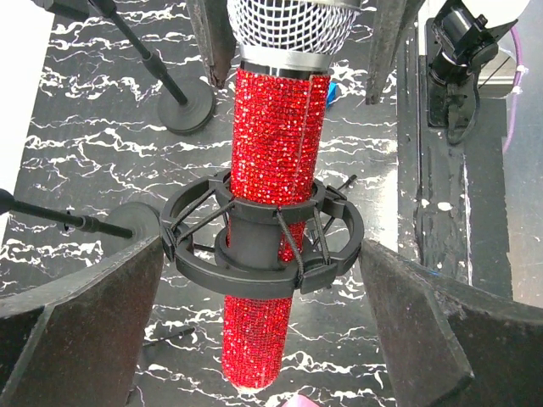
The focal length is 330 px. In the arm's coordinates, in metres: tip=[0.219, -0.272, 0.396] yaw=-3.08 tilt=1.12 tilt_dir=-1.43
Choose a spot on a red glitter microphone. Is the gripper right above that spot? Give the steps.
Red glitter microphone: at (289, 40)
Going straight down, the gripper lands at: (261, 246)
Error right in the picture: about 0.017 m
Error up in the picture: about 0.066 m
Picture right, in the arm's axes = (cos(yaw), sin(yaw)) = (cos(-3.08), sin(-3.08)) = (-0.998, -0.062)
Picture up, in the arm's axes = (-sin(yaw), cos(yaw)) = (0.062, -0.998)
Move = error right * picture right + error up * picture up = 0.017 * (-0.998, -0.062) + 0.066 * (0.062, -0.998) = (-0.013, -0.067) m
Goal = tip + move = (0.219, -0.272) + (-0.013, -0.067) = (0.206, -0.339) m
Length of the move = sqrt((-0.013)^2 + (-0.067)^2) = 0.068 m
Lined up (within 0.02 m)? 0.068 >= 0.02, so no
